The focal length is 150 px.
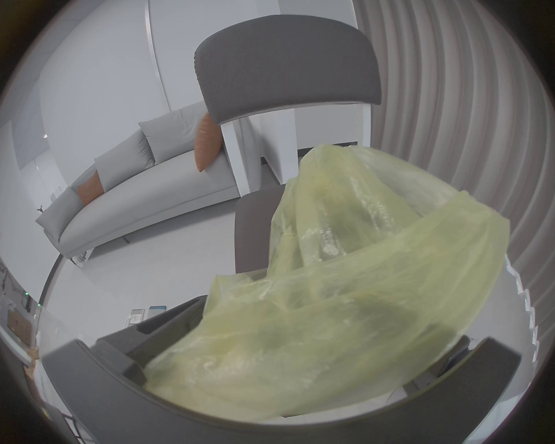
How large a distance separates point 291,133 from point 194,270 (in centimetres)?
98.4

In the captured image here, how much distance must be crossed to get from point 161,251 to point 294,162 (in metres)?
1.128

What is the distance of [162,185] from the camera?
807 mm

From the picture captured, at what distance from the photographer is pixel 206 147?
0.722m

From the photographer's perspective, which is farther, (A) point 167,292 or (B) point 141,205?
(B) point 141,205

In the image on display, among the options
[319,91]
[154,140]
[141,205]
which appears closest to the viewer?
[319,91]

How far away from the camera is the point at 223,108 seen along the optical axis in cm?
26.2

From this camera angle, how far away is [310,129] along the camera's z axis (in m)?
1.423

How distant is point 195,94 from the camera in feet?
3.286

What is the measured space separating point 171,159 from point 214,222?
2.211 feet

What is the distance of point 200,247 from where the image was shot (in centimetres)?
88.0

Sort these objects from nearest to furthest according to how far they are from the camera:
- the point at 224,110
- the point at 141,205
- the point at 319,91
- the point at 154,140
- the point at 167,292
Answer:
the point at 319,91 → the point at 224,110 → the point at 167,292 → the point at 141,205 → the point at 154,140

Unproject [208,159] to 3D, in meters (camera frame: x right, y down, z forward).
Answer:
(-0.389, -0.358, 0.767)

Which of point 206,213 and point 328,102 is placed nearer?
point 328,102

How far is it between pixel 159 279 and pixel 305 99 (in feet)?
3.541

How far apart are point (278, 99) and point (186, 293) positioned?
2.830 feet

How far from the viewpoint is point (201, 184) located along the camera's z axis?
0.851m

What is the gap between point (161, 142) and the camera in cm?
98.0

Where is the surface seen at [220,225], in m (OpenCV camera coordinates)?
(-0.398, 0.016, 1.007)

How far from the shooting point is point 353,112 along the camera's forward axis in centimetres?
134.0

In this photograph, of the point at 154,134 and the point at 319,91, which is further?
the point at 154,134

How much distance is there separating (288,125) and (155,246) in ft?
4.158

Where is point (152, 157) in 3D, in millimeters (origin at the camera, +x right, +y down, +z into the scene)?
(-1158, -606, 1064)
